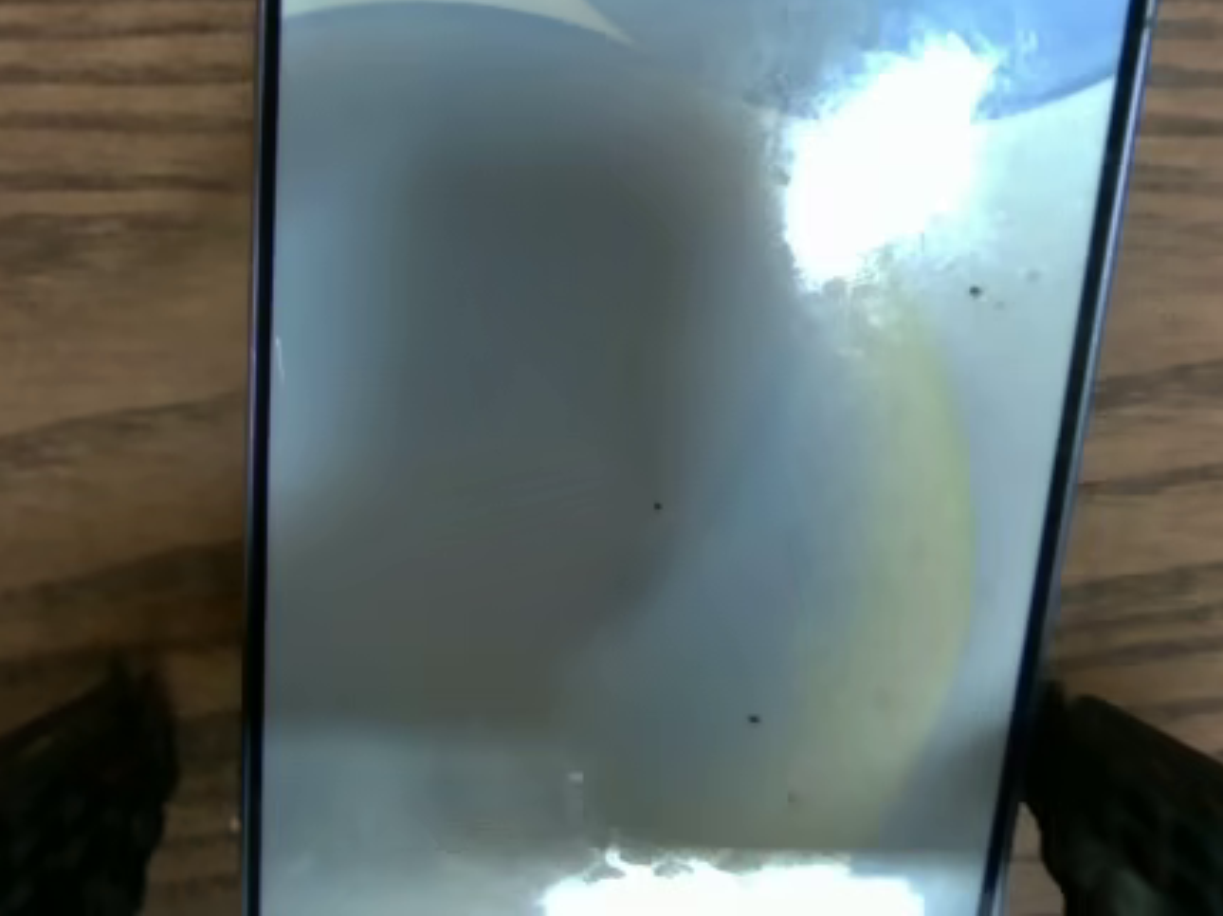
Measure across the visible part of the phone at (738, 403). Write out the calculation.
True size: about 7.9 cm
Opposite edges: (251, 403), (1085, 403)
Apparent size = 1085 - 251 = 834 px
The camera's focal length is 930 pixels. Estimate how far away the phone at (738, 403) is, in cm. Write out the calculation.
Distance from the camera = focal length * true size / apparent size = 930 * 7.9 / 834 = 8.8 cm
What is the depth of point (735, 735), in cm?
9.0
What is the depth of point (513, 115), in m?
0.08
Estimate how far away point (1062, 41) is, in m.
0.08
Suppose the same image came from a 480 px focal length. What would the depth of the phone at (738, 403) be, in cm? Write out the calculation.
Distance from the camera = focal length * true size / apparent size = 480 * 7.9 / 834 = 4.5 cm
